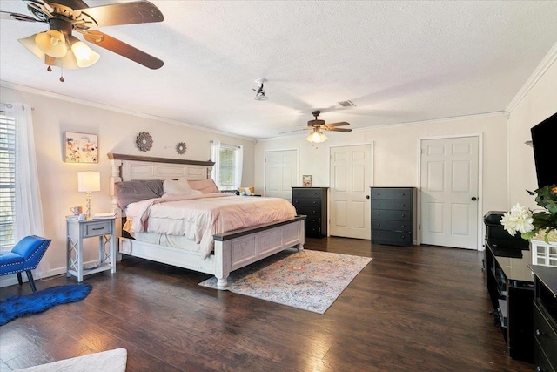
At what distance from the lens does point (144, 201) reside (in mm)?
4016

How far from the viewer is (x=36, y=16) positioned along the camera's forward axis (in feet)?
5.32

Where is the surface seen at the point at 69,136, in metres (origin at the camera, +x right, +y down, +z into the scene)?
(-2.94, -0.70, 3.78)

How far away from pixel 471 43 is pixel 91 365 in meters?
3.86

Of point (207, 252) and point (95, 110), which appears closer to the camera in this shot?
point (207, 252)

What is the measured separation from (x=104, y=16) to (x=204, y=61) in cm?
123

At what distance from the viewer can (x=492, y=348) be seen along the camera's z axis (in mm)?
2018

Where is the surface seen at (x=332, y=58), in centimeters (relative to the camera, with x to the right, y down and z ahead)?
(52, -123, 260)

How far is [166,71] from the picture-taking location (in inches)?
116

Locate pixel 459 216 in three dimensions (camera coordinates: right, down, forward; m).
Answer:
(3.43, 0.58, 5.10)

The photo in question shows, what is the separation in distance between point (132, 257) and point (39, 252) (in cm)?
157

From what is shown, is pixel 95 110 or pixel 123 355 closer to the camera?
pixel 123 355

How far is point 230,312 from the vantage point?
262 cm

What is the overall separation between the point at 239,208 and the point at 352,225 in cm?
344

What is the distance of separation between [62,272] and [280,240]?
312 cm

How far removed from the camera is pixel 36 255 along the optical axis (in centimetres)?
310

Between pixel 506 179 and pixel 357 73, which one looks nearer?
pixel 357 73

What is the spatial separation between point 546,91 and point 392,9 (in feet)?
6.88

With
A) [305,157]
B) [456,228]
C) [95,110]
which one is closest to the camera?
[95,110]

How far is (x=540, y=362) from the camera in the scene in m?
1.56

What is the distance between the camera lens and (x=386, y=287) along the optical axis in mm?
3207

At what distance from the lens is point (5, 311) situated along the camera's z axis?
2.58m

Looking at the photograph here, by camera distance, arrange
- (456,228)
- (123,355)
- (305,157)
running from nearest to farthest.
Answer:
(123,355) → (456,228) → (305,157)
